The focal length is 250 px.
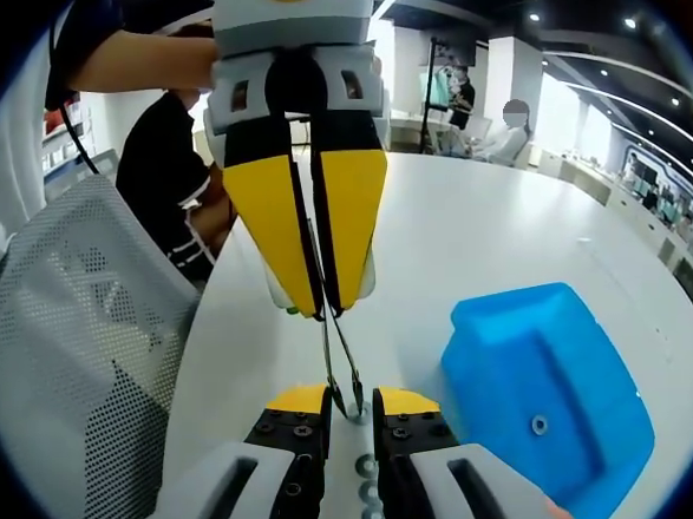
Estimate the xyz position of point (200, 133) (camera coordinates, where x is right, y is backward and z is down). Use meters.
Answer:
(-2.162, -2.888, -1.885)

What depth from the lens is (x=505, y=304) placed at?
0.441ft

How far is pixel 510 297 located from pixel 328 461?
14.8cm

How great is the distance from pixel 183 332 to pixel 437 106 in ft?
6.366

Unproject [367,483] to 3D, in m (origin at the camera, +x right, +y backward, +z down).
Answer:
(0.010, -0.092, 0.118)

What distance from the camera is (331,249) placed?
73 mm

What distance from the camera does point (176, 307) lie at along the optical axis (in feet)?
0.595

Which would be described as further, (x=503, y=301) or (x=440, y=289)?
(x=440, y=289)

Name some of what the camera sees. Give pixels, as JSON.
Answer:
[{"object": "tweezers", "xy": [357, 387]}]

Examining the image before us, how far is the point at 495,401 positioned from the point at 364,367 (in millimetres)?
88

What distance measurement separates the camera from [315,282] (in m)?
0.071

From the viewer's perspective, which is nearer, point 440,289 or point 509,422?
point 509,422

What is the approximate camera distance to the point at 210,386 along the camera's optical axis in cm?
13.6

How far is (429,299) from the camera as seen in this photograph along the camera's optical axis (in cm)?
20.5

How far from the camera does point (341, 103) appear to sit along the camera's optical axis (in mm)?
81

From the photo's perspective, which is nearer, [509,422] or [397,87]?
[509,422]

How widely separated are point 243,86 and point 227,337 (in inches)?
6.58

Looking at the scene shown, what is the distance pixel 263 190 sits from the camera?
0.227ft
